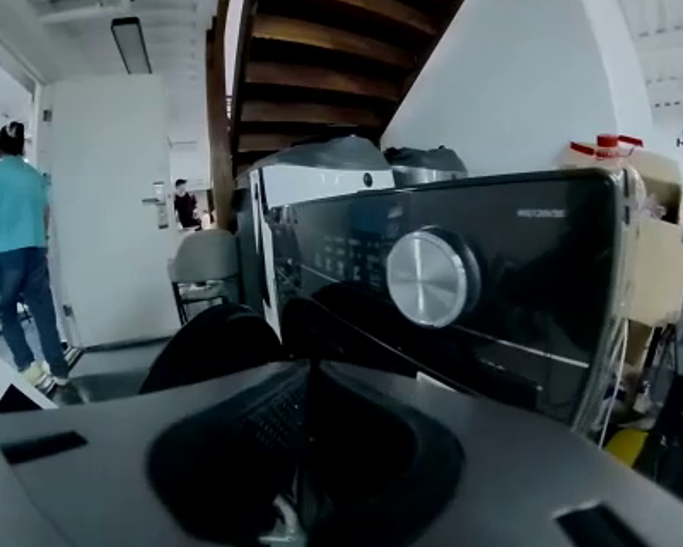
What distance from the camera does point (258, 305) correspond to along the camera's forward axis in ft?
3.612

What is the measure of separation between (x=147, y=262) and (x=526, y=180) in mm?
2055

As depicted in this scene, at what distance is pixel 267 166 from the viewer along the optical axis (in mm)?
858

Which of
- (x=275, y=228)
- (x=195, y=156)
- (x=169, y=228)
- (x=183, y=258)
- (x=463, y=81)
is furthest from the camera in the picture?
(x=195, y=156)

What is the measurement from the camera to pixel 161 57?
1.629 m

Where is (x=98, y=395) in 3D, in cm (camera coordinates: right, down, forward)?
(-125.9, 70.5, 98.2)

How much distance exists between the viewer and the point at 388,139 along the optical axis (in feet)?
6.493

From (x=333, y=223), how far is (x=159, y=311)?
6.426ft

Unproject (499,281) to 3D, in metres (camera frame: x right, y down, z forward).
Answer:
(0.087, 0.006, 0.133)

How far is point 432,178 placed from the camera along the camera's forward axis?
1.240 meters

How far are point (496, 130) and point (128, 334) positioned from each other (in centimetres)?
285.7

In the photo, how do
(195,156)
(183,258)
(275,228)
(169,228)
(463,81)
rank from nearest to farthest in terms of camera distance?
(275,228)
(183,258)
(463,81)
(169,228)
(195,156)

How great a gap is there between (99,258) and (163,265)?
1.529 ft

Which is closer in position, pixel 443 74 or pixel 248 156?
pixel 443 74

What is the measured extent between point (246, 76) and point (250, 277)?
3.732 feet

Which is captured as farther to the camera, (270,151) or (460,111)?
(270,151)

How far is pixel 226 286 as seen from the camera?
53.16 inches

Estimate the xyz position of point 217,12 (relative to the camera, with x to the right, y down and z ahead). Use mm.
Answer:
(-775, -1667, 1044)

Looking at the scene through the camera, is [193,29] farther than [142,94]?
Yes

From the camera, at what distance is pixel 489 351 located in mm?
147

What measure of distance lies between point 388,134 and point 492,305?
2194 millimetres

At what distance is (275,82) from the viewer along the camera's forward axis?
1239 millimetres

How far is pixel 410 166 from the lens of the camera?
1.236m
